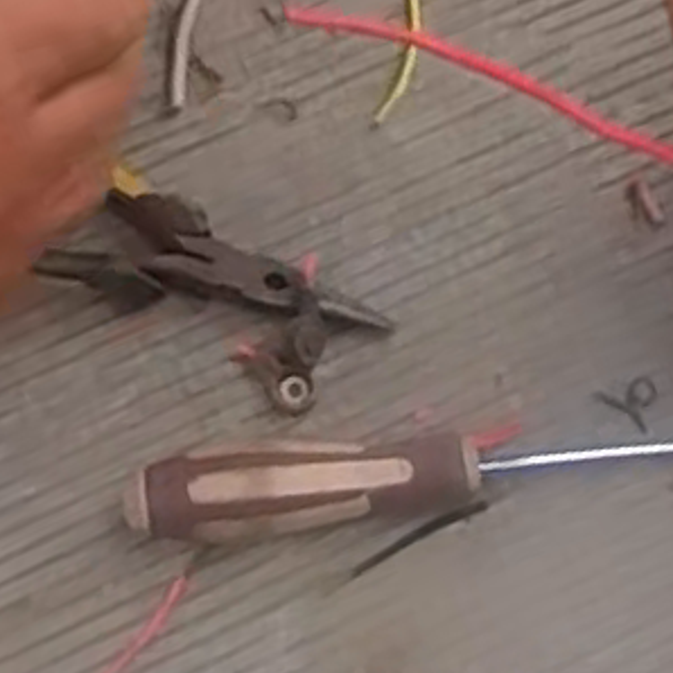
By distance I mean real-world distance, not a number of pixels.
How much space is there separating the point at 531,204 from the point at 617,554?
0.431 feet

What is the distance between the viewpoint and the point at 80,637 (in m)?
0.46

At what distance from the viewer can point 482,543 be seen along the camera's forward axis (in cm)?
45.8

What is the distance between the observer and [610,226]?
489 millimetres

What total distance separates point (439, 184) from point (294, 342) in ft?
0.28

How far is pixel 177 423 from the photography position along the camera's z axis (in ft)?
1.55

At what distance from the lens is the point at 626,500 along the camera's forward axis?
0.46m

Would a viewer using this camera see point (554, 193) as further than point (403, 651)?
Yes

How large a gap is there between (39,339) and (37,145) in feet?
0.73

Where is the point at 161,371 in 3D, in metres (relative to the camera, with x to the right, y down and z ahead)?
(-0.061, 0.013, 0.478)

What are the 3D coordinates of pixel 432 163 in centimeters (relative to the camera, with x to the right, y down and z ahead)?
(3.5, -6.3, 49.7)

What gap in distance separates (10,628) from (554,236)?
9.28 inches

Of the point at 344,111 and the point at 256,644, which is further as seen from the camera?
the point at 344,111

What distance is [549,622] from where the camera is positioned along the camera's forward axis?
44.8 cm

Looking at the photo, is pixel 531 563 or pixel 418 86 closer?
pixel 531 563

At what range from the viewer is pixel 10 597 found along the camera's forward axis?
45.9 cm

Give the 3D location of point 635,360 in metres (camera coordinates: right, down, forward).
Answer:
(0.107, 0.008, 0.474)

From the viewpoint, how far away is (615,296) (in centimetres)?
48.3

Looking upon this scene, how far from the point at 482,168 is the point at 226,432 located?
0.13m

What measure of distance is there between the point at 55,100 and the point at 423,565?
0.24m

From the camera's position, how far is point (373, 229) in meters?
0.49
